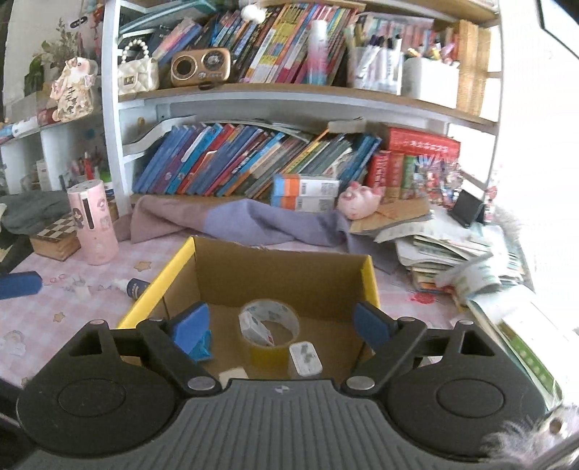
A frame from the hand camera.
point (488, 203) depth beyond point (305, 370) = 25.2 cm
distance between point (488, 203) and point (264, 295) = 56.5 cm
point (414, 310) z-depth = 40.2 cm
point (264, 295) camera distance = 38.1 cm
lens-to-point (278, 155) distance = 63.1 cm
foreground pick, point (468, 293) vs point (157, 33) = point (468, 293)
